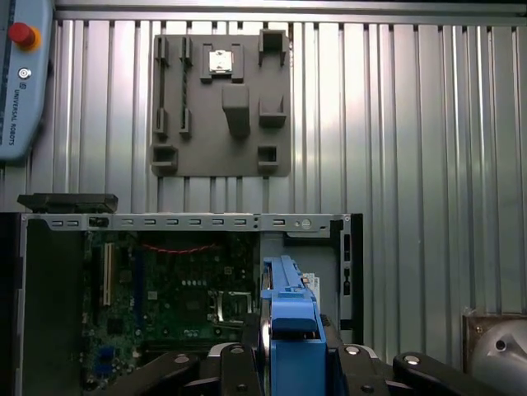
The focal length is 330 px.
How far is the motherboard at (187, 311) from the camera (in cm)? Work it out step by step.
Real size ~ 23.7 cm
Opposite edges: (83, 311), (249, 311)
Apparent size = 249 - 83 = 166 px
Depth = focal length * real size / apparent size = 330 * 23.7 / 166 = 47.1 cm
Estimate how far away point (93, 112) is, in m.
0.495
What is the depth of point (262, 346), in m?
0.127
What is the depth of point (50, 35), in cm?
47.1
